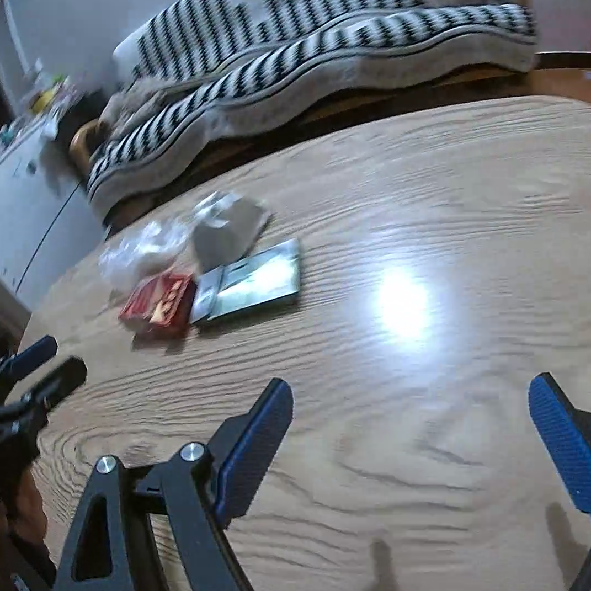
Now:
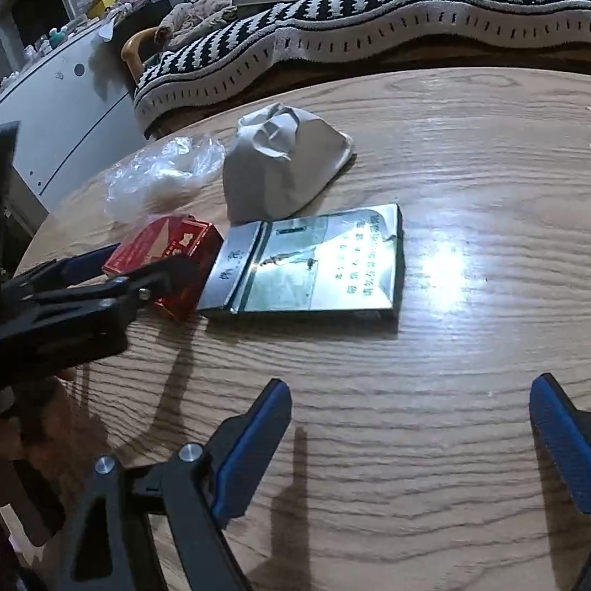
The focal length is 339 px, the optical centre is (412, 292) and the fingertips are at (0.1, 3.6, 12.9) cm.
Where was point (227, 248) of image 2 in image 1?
[202, 287]
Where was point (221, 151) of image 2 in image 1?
[183, 228]
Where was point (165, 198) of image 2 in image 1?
[151, 267]
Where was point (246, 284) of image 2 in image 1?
[217, 303]
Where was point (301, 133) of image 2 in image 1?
[235, 207]
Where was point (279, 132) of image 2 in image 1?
[222, 210]
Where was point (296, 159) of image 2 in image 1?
[235, 224]
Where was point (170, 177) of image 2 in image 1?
[152, 252]
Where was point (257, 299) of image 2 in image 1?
[226, 308]
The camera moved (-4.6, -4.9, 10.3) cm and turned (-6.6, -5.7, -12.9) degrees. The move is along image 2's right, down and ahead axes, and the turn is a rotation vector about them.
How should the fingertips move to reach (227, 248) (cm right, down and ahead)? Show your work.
Match in image 1: (202, 287)
Lens distortion: too large to triangulate
Estimated depth ~ 16.4 cm
Right of the camera ~ -10.1 cm
Down from the camera ~ -2.4 cm
From the fingertips = (right, down, depth) - fingertips = (-10.1, -2.4, 16.4) - (0.1, 3.6, 12.9) = (-10.2, -6.0, 3.5) cm
Between the fingers? no
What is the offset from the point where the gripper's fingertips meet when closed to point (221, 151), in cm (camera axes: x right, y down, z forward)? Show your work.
Match in image 1: (183, 228)
Lens distortion: too large to triangulate
Estimated depth ~ 24.0 cm
Right of the camera ~ -16.6 cm
Down from the camera ~ -12.2 cm
From the fingertips = (right, down, depth) - fingertips = (-16.6, -12.2, 24.0) - (0.1, 3.6, 12.9) = (-16.7, -15.8, 11.1) cm
Between the fingers? no
